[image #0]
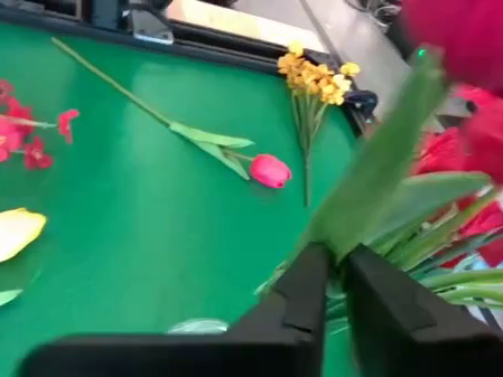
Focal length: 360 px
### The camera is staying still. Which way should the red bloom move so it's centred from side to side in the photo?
right

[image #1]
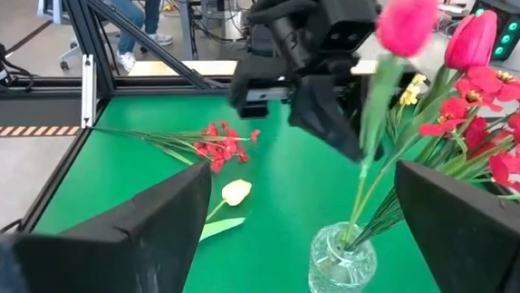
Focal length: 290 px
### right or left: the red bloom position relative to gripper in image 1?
right

